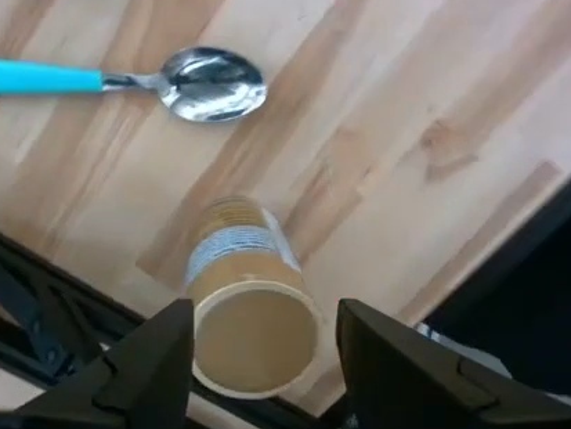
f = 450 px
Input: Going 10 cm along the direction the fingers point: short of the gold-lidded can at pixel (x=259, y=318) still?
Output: no
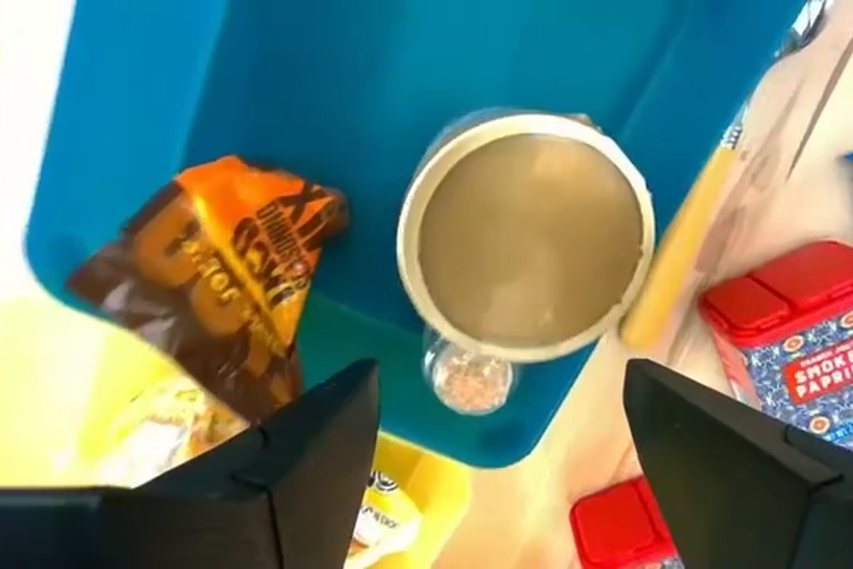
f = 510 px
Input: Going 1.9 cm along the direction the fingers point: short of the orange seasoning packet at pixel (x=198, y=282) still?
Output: yes
